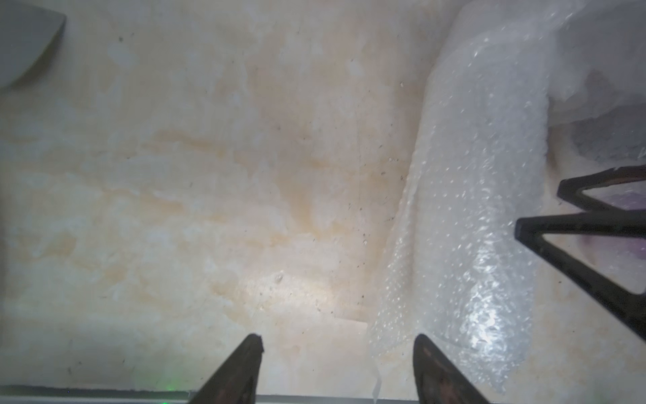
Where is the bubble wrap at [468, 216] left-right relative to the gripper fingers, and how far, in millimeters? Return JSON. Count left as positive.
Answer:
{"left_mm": -103}
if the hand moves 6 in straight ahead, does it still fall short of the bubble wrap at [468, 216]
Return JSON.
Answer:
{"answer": false}
